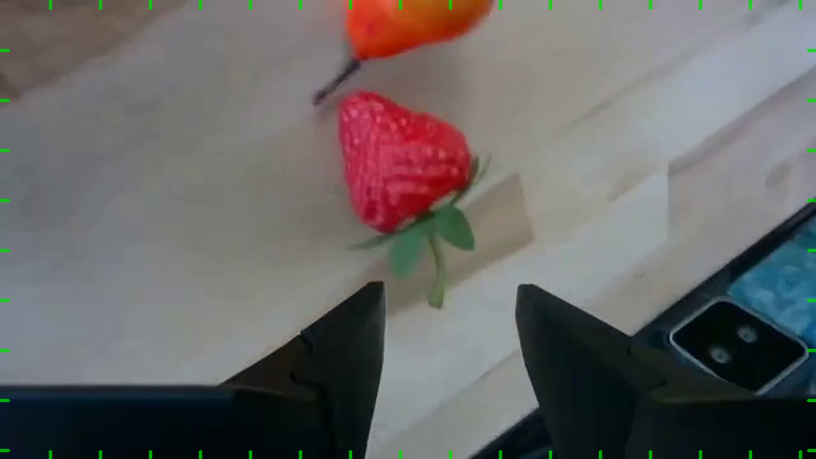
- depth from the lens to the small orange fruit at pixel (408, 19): 8.0 centimetres.
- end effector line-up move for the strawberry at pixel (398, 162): 1.3 centimetres to the left, 3.9 centimetres up.
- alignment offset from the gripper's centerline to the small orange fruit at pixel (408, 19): 1.0 centimetres to the left, 6.7 centimetres up.
